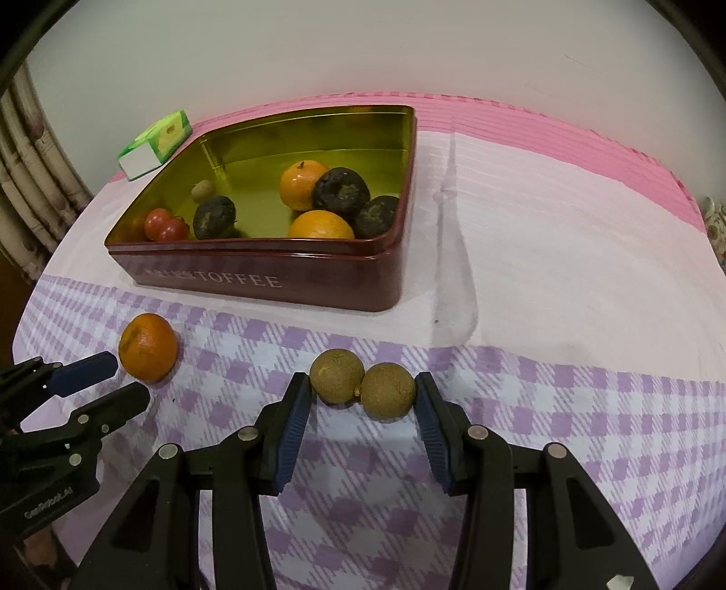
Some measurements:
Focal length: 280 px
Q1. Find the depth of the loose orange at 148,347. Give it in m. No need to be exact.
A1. Approximately 0.12 meters.

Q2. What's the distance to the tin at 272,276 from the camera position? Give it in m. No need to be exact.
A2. Approximately 0.14 meters.

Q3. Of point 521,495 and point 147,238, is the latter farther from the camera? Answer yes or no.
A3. Yes.

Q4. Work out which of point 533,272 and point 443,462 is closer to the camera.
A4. Point 443,462.

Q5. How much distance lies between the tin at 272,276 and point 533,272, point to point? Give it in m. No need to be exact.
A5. Approximately 0.15 meters.

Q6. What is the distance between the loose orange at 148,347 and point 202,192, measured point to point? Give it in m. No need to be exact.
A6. Approximately 0.16 meters.

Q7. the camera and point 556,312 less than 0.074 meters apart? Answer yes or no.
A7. No.

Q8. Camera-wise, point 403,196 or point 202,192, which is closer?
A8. Point 403,196.

